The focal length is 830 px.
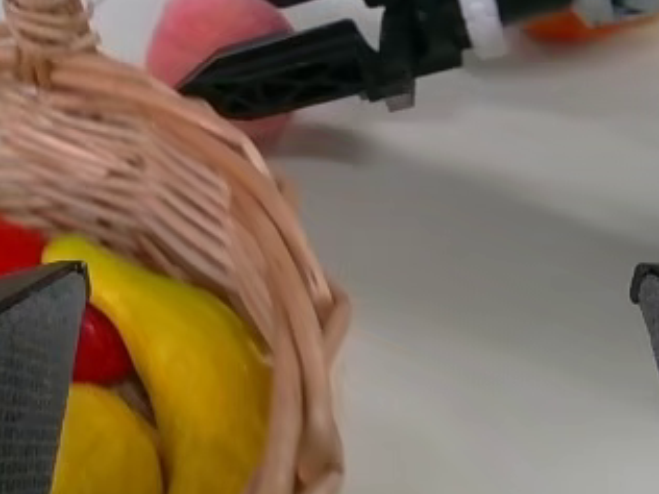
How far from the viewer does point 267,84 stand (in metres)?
0.28

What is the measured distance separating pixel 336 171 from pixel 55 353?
224mm

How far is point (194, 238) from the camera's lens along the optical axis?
203 millimetres

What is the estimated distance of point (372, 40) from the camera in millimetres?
367

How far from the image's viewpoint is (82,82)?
193 millimetres

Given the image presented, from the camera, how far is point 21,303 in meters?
0.08

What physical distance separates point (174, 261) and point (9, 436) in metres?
0.14

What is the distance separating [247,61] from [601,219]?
135 millimetres

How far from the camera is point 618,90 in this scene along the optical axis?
0.35 metres

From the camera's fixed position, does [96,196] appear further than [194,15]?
No

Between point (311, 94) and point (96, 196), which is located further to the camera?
point (311, 94)

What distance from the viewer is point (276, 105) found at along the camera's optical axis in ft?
0.94

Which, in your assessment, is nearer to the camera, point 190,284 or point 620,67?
point 190,284

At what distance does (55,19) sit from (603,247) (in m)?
0.19

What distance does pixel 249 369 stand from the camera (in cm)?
19.5

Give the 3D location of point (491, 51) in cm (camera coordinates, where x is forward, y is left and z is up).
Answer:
(27.2, -5.3, 6.5)

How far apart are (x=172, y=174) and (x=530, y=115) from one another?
185mm

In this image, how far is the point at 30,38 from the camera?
0.613ft

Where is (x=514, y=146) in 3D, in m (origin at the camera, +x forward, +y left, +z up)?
(0.321, -0.071, 0.039)

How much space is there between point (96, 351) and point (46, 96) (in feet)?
0.21

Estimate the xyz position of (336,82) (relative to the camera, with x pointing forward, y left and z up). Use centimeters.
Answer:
(27.6, -0.2, 5.5)
